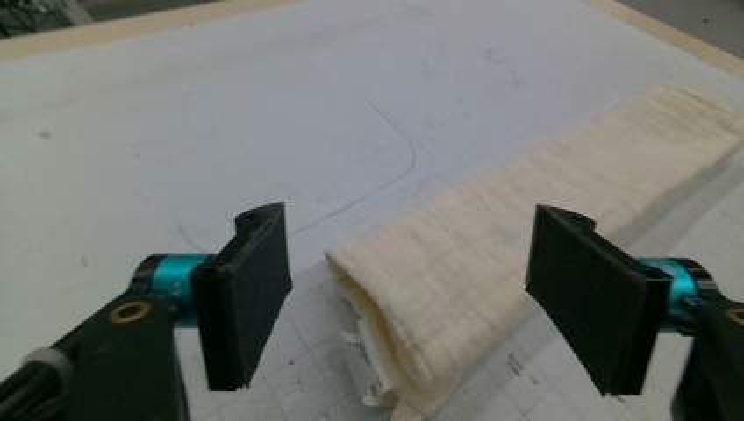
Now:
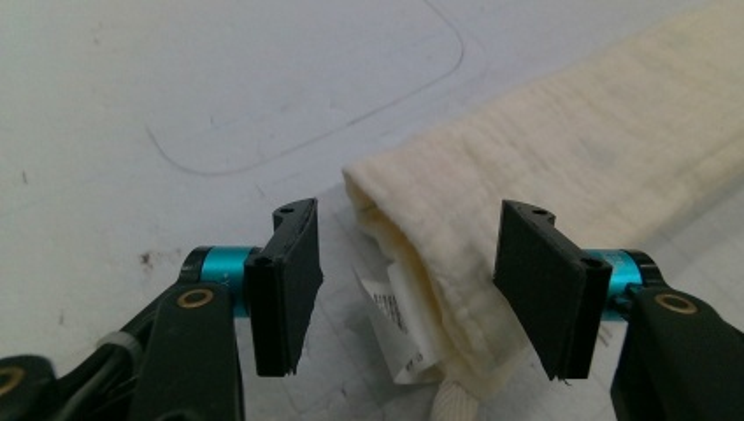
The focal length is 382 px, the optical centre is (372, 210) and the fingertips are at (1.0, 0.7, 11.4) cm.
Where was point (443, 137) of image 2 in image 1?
[395, 226]
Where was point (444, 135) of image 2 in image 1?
[396, 224]
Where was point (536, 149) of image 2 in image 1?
[462, 232]
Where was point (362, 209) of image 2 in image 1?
[339, 280]
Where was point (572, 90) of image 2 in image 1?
[489, 189]
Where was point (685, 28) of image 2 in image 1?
[569, 142]
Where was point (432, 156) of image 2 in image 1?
[387, 239]
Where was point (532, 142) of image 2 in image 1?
[459, 228]
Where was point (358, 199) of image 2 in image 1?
[336, 272]
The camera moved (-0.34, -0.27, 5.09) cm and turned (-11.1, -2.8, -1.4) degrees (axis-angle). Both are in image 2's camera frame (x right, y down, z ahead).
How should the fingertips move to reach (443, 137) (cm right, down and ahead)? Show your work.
Same point in image 1: (395, 226)
Lens distortion: small
Without the rotation = (395, 226) rotated by (11.1, 2.8, 1.4) degrees = (415, 152)
Shift in x = 415 - 443 = -28 px
Pixels from centre = 415 - 372 = 43 px
Depth = (focal length × move right - pixels from centre × move ahead) / shift = (382 × (-0.34) - 43 × 5.09) / (-28) = (-129.88 - 218.87) / (-28) = -348.75 / (-28) = 12.5 cm
Right of the camera = (x - centre x) × depth / focal length = (443 - 372) × 12.5 / 382 = 2.3 cm
Down from the camera = (y - centre y) × depth / focal length = (137 - 210) × 12.5 / 382 = -2.4 cm
Offset = (right, down, depth) - fingertips = (2.3, -2.4, 12.5) - (1.0, 0.7, 11.4) = (1.3, -3.1, 1.1) cm
Would the fingertips close on that exact spot? no
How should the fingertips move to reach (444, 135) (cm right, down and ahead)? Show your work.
Same point in image 1: (396, 224)
Lens distortion: small
Without the rotation = (396, 224) rotated by (11.1, 2.8, 1.4) degrees = (416, 150)
Shift in x = 416 - 444 = -28 px
Pixels from centre = 416 - 372 = 44 px
Depth = (focal length × move right - pixels from centre × move ahead) / shift = (382 × (-0.34) - 44 × 5.09) / (-28) = (-129.88 - 223.96) / (-28) = -353.84 / (-28) = 12.6 cm
Right of the camera = (x - centre x) × depth / focal length = (444 - 372) × 12.6 / 382 = 2.4 cm
Down from the camera = (y - centre y) × depth / focal length = (135 - 210) × 12.6 / 382 = -2.5 cm
Offset = (right, down, depth) - fingertips = (2.4, -2.5, 12.6) - (1.0, 0.7, 11.4) = (1.4, -3.2, 1.2) cm
Would the fingertips close on that exact spot? no
